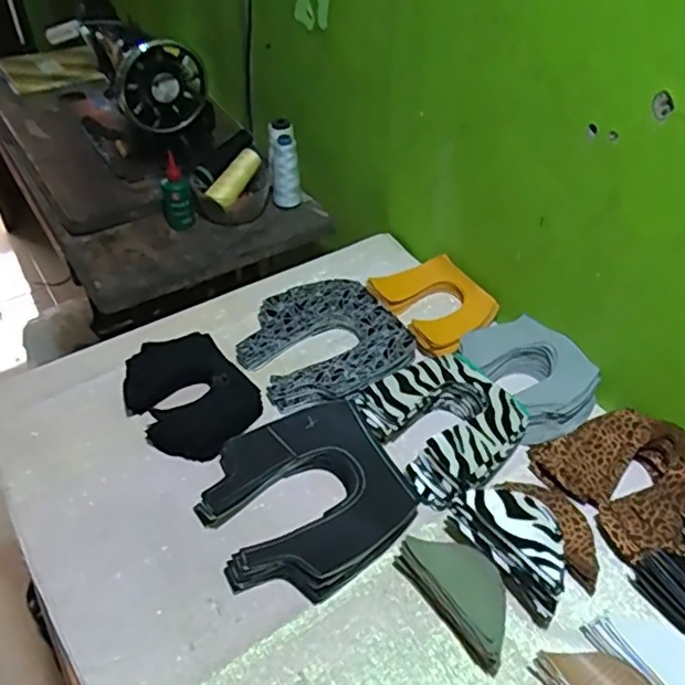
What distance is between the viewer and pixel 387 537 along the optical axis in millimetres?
601

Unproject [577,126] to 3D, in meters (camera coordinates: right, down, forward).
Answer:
(0.226, -0.208, 0.626)

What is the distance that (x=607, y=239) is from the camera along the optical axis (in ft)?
2.147

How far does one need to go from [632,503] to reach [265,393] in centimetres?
39.8

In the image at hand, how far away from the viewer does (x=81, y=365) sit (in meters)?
0.764

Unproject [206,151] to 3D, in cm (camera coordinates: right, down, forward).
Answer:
(-23.0, -32.2, 109.9)

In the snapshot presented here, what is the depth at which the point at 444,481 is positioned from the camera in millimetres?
638

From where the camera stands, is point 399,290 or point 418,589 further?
point 399,290

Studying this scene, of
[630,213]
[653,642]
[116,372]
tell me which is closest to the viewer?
[653,642]

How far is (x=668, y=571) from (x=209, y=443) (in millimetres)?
459

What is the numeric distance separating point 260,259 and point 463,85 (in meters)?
0.390

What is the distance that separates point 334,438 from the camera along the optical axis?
0.683m

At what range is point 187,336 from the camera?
2.586 ft

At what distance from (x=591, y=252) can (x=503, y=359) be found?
0.166m

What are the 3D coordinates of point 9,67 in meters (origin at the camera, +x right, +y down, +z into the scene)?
(-0.655, -0.540, 1.281)

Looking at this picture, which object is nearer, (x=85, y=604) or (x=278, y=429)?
(x=85, y=604)

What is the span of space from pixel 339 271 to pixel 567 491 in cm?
41.2

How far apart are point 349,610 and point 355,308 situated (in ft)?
1.235

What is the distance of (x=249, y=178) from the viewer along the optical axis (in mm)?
1008

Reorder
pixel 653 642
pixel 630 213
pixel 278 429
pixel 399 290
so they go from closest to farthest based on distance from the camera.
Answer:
pixel 653 642, pixel 630 213, pixel 278 429, pixel 399 290

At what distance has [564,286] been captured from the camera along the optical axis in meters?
0.714

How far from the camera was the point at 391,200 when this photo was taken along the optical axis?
94.0 centimetres

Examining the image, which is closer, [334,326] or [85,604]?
[85,604]
